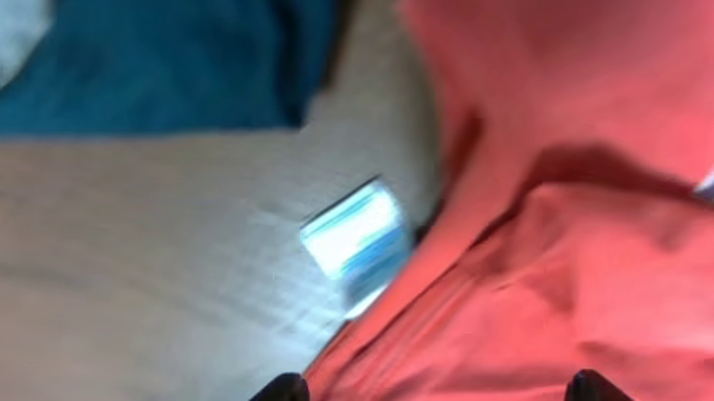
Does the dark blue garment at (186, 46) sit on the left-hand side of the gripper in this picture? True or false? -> True.
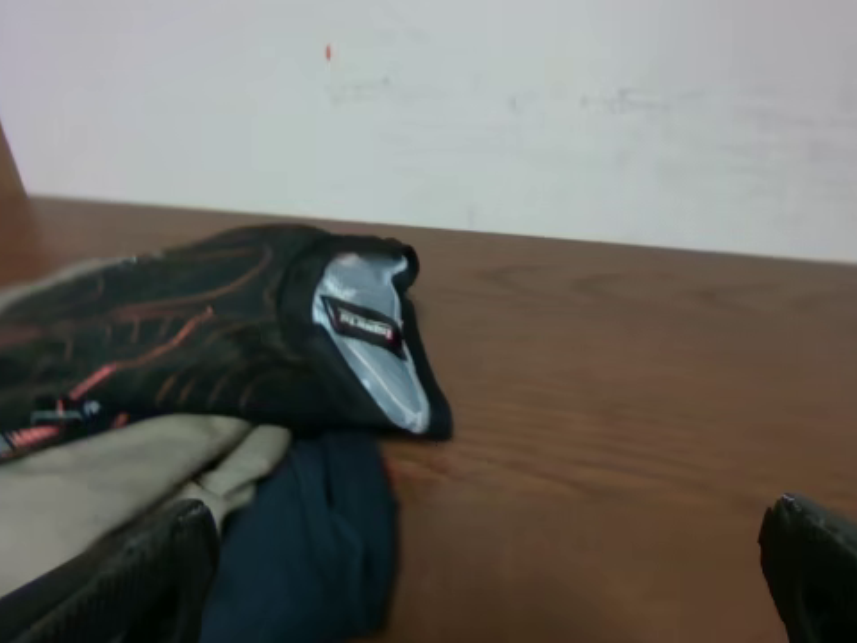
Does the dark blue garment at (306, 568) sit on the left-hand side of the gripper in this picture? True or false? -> True.
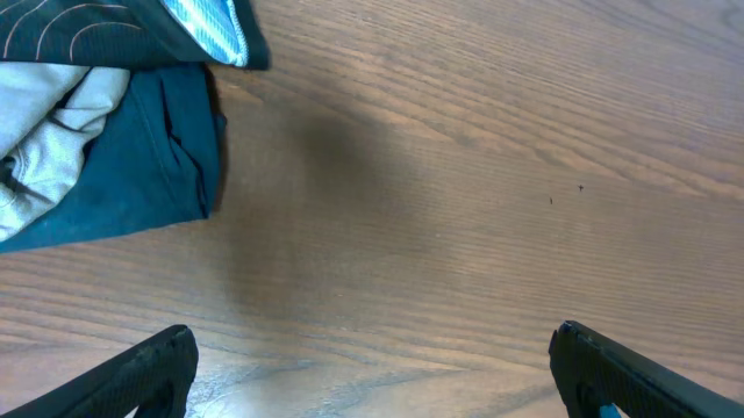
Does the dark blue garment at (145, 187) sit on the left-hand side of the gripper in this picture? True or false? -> True.
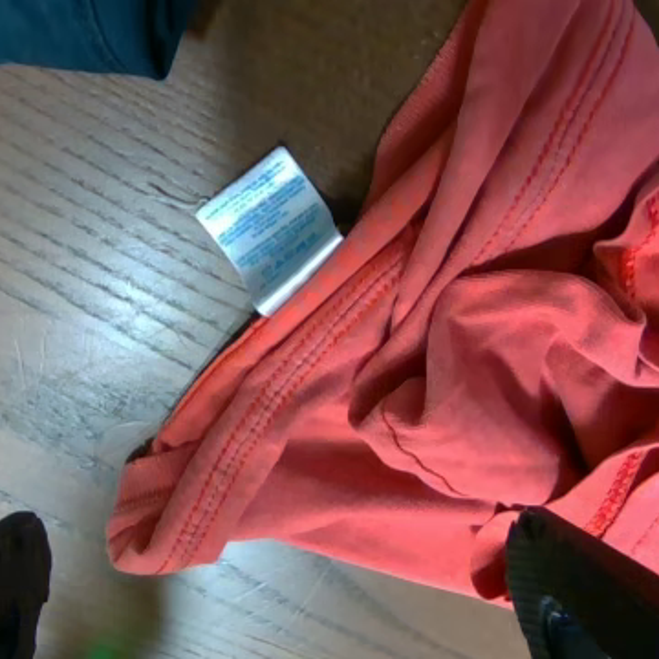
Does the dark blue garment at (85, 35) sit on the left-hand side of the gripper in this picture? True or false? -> True.
